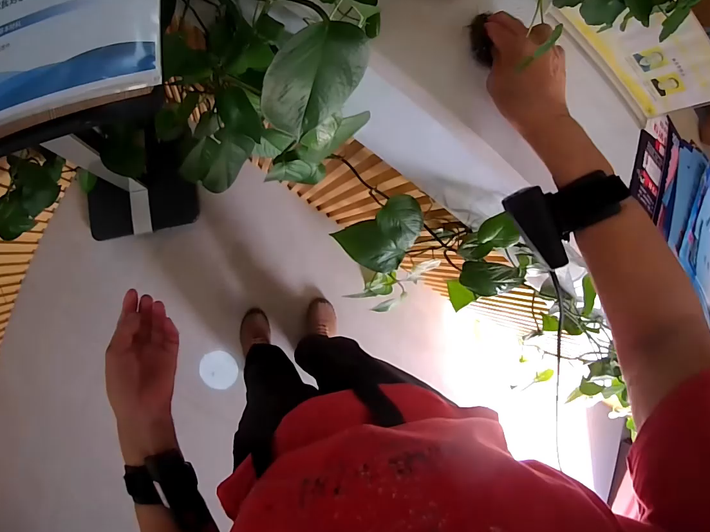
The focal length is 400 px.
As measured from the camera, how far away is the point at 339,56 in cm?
24.4

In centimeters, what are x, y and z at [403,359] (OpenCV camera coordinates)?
(15.5, 31.0, 128.9)

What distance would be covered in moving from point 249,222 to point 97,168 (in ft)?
1.60

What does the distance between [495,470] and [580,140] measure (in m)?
0.24

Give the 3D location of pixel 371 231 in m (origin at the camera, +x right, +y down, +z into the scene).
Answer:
(0.026, -0.054, 0.623)

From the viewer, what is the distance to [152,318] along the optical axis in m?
0.36

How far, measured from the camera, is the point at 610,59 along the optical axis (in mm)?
361

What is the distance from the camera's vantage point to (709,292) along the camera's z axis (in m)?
0.43

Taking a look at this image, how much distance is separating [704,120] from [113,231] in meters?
1.73

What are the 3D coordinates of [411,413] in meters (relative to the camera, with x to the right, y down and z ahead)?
(0.050, 0.139, 0.350)

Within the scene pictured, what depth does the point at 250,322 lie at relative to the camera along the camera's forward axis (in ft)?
3.64

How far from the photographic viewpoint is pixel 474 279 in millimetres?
566

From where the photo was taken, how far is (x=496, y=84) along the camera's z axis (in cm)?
29.1

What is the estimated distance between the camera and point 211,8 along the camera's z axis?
377 millimetres

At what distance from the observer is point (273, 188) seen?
1143 millimetres

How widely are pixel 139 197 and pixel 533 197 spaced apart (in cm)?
105.2

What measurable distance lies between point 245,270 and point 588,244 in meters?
1.04
